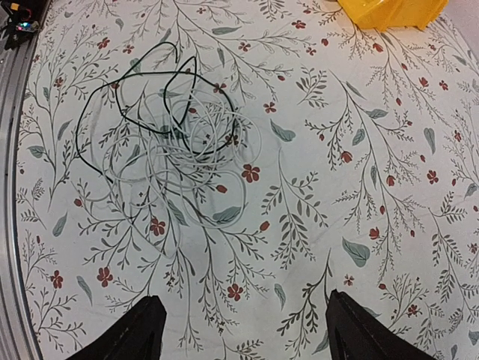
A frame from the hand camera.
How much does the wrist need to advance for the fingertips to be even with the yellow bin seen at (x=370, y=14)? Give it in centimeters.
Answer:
22
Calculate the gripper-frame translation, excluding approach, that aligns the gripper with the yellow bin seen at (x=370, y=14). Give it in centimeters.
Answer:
right: 15 and up: 16
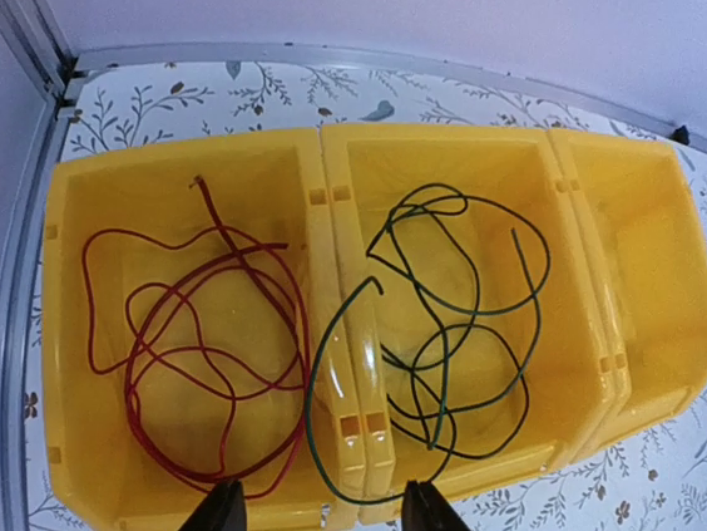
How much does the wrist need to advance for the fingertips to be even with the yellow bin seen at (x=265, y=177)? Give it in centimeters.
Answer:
13
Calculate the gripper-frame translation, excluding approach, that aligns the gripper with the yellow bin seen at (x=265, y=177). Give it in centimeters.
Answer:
left: 3 and up: 5
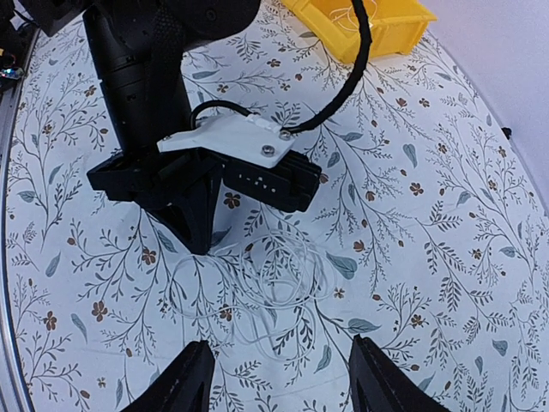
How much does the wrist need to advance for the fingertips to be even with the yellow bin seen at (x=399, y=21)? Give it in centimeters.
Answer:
31
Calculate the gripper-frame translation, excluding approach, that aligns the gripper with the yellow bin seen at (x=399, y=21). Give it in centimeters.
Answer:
right: 16 and up: 17
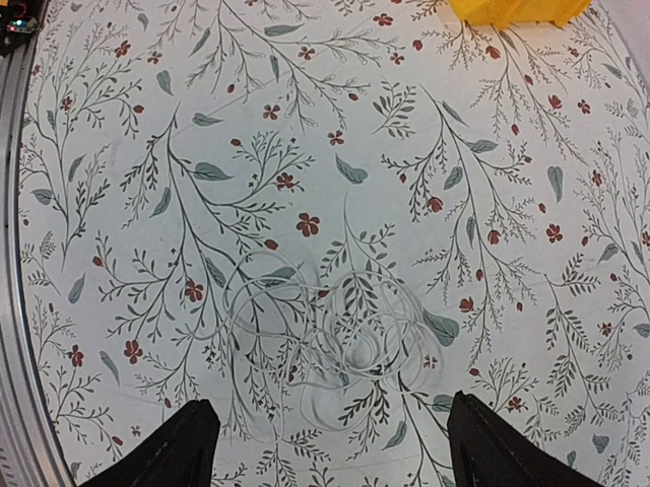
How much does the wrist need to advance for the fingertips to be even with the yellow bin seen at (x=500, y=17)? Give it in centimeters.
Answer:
25
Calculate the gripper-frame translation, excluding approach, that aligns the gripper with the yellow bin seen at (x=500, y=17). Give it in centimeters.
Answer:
right: 16 and up: 17
